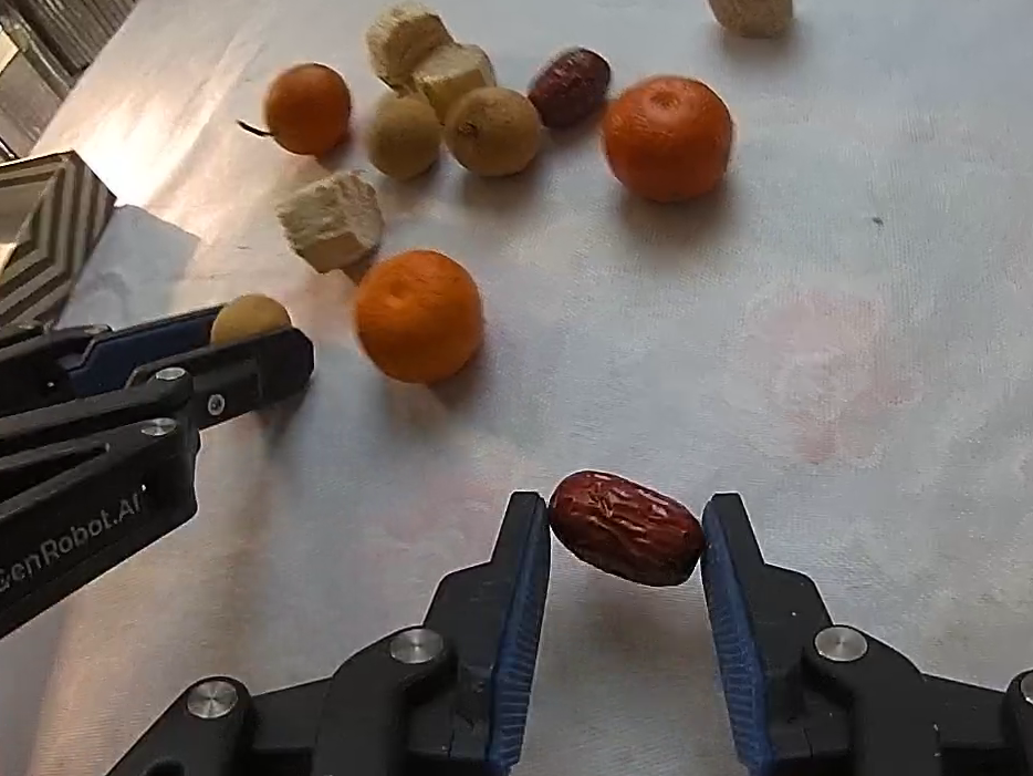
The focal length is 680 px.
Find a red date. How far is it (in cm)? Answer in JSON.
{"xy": [630, 541], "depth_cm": 11.4}
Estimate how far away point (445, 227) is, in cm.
19.1
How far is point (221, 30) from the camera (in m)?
0.30
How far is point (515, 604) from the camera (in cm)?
8.7
